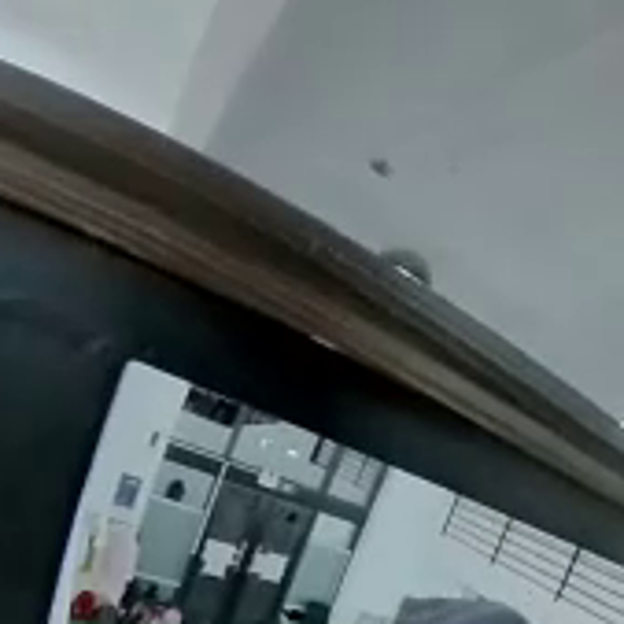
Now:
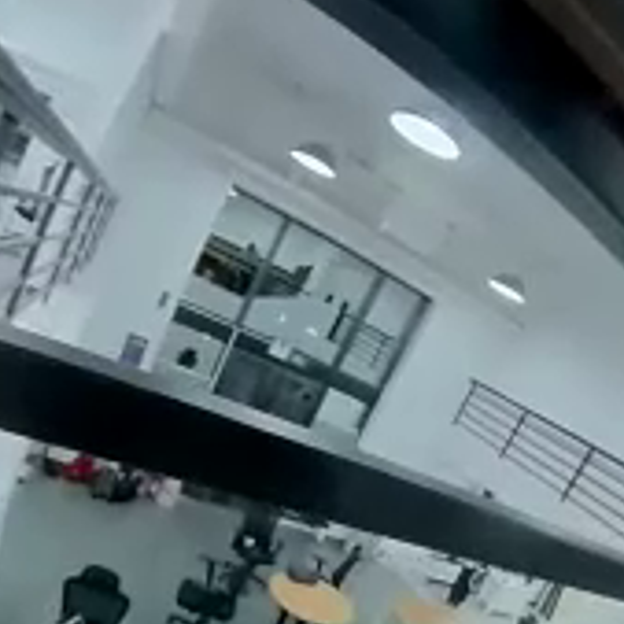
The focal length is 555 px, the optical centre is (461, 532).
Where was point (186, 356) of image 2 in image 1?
[175, 490]
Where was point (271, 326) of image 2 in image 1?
[258, 455]
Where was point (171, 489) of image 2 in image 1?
[172, 621]
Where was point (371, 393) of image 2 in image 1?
[359, 513]
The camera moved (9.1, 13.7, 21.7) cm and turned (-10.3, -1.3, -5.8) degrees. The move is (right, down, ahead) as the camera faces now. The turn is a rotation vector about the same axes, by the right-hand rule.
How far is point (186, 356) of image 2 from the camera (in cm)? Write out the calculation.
In image 1: (175, 490)
Lens distortion: too large to triangulate
Depth ≈ 759.8 cm
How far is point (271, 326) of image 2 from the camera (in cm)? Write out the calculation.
In image 1: (258, 455)
Lens distortion: too large to triangulate
Depth ≈ 796.6 cm
